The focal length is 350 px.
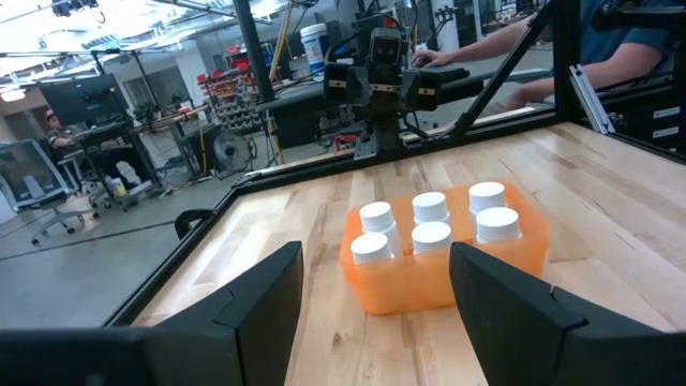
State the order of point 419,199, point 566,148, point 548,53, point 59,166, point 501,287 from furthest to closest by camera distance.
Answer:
1. point 59,166
2. point 548,53
3. point 566,148
4. point 419,199
5. point 501,287

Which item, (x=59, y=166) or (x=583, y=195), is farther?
(x=59, y=166)

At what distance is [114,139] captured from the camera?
3.459 metres

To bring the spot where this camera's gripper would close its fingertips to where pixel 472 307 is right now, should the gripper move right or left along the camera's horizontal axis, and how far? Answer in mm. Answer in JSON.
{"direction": "right", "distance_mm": 23}

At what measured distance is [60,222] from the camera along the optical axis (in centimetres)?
327.5

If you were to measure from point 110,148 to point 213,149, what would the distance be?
1.022 meters

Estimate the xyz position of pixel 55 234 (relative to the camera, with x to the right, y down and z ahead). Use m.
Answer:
(-2.905, 0.376, 3.428)

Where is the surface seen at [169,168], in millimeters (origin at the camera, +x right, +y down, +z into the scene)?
(-1806, -285, 3543)

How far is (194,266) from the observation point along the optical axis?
1.732 ft

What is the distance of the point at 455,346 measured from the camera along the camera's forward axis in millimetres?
285

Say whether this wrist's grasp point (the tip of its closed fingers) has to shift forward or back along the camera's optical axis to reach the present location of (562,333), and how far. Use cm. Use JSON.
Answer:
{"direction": "back", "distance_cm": 5.2}

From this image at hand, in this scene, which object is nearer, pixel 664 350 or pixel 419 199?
pixel 664 350

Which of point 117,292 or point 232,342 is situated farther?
point 117,292

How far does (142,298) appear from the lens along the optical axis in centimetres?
45.5

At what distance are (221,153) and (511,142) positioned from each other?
323.6 centimetres

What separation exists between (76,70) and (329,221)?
15.168 feet

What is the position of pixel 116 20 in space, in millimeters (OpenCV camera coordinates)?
(-2461, -1883, 3678)

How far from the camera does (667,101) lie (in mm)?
633

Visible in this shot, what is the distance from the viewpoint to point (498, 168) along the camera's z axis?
55.4cm

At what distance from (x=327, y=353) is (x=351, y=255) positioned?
0.307 feet

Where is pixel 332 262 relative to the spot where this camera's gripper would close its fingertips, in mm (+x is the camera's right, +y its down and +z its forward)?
(-27, 64, 333)

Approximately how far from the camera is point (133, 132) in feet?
11.242

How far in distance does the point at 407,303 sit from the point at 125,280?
2412 millimetres

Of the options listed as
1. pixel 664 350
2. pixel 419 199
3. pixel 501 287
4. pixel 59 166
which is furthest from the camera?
pixel 59 166

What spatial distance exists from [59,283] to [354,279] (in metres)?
2.943

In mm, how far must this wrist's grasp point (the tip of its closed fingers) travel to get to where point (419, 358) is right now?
215

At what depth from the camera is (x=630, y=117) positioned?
2.137 feet
